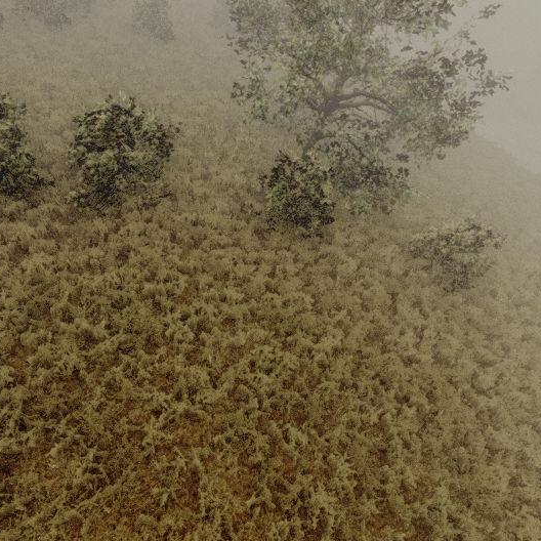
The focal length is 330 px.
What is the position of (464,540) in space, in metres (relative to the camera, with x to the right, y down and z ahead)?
(3.56, 4.92, 6.01)

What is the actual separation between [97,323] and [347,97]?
1110cm

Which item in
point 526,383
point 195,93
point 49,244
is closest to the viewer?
point 49,244

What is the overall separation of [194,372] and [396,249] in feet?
27.8

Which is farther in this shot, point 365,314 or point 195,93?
point 195,93

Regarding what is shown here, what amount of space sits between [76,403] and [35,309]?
232 cm

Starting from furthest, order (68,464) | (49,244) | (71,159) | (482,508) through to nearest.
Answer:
(71,159)
(49,244)
(482,508)
(68,464)

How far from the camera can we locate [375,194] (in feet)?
36.2

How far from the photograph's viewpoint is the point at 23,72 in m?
13.7

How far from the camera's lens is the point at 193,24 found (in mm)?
28368

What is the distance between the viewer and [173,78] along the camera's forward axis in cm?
1722

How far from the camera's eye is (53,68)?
14906 mm

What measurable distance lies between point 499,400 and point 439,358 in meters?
1.68

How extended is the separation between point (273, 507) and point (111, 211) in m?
8.41

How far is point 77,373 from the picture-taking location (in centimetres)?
664

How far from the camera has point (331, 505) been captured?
6044 mm

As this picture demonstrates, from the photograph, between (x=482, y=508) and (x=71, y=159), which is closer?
(x=482, y=508)

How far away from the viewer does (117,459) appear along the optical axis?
585 centimetres

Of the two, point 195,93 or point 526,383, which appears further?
point 195,93

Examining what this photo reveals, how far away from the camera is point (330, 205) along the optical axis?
34.7 feet

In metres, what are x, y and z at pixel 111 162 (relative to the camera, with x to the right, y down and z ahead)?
(-4.14, -2.83, 8.61)

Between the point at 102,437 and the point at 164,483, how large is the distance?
4.55ft

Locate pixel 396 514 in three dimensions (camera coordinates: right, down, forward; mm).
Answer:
(2408, 4657, 6318)
